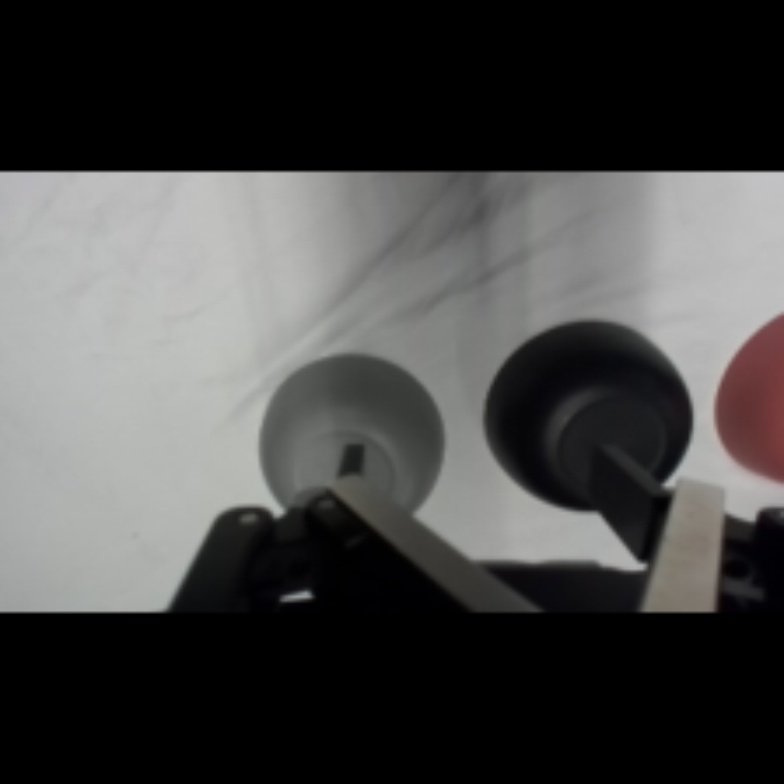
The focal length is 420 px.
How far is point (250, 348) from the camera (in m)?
0.381
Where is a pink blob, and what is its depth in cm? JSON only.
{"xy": [754, 390], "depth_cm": 36.4}
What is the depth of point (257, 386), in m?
0.392
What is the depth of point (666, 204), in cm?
33.6
